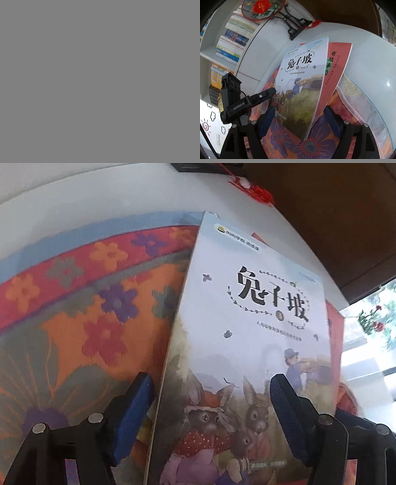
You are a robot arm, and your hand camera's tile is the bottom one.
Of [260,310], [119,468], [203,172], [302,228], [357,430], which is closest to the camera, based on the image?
[357,430]

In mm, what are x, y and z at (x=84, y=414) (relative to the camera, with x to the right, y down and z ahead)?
(-67, 52, 101)

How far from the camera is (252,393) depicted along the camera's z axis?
0.136 m

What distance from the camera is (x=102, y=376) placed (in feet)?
0.376

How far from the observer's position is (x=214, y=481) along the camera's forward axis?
104mm

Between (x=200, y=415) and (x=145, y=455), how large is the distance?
42 mm

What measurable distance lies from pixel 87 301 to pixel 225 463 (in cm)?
13.9

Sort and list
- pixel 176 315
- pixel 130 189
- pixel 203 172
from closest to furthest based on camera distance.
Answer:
1. pixel 176 315
2. pixel 130 189
3. pixel 203 172

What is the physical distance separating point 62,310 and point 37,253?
6.2 centimetres

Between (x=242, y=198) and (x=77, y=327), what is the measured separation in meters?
0.292

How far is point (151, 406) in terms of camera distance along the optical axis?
4.49 inches

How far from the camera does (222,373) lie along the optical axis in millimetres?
133

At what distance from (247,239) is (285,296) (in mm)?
68

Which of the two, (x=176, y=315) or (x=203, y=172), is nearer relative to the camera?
(x=176, y=315)

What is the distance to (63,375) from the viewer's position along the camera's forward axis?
0.345 feet

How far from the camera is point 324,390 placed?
0.164 meters

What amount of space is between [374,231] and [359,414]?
0.928 feet

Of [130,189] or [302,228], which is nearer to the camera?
[130,189]

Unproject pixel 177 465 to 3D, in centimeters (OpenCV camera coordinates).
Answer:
(-1.3, 8.1, 10.1)

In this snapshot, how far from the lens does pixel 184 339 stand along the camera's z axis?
0.133 meters

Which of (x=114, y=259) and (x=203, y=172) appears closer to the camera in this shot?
(x=114, y=259)

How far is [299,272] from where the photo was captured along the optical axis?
21.6 cm

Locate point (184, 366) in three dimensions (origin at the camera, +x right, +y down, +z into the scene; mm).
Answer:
(-8, 26, 126)
